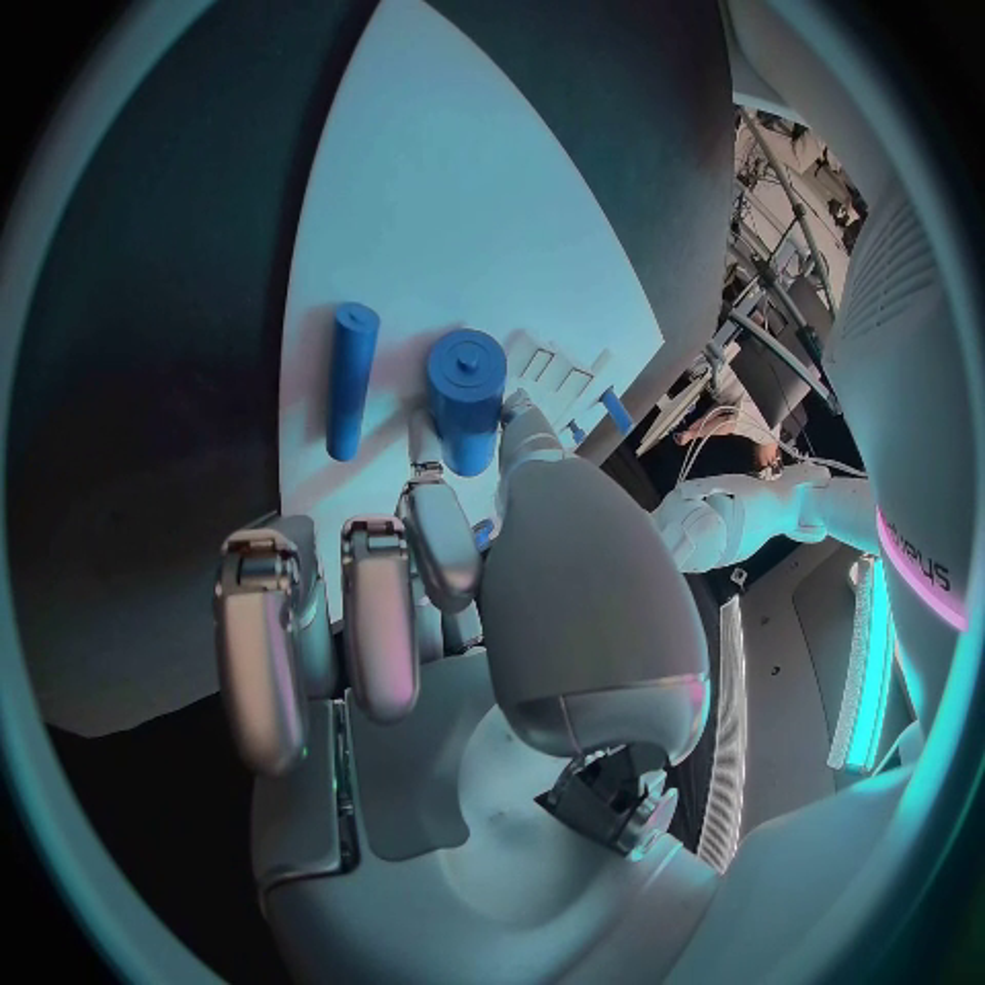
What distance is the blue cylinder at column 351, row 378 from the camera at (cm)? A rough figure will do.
8
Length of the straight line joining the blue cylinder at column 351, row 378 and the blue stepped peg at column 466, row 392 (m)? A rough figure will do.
0.04
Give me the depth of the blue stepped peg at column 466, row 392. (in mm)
105
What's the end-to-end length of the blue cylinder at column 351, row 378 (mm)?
51
